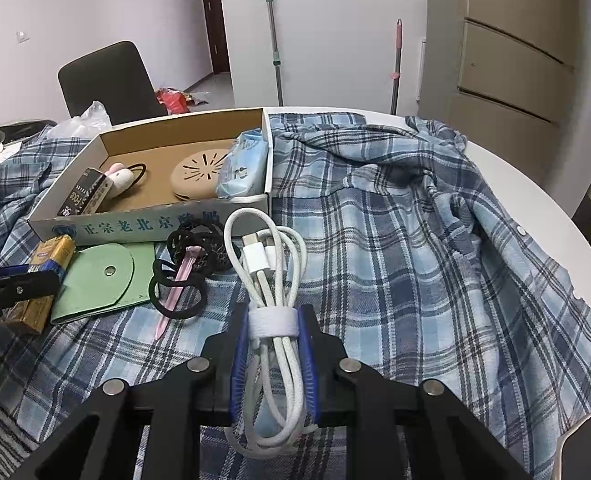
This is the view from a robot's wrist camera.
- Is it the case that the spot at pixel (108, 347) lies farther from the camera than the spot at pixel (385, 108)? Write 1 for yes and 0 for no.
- 0
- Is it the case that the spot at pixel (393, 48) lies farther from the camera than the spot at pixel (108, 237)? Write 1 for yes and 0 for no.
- 1
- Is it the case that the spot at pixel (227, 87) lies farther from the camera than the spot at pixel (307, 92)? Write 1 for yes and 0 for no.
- 1
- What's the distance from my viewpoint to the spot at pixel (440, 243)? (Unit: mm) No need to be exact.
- 194 mm
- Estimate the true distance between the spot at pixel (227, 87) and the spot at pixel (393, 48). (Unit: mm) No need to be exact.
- 2576 mm
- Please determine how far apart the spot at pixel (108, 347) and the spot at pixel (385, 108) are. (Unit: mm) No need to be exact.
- 1449 mm
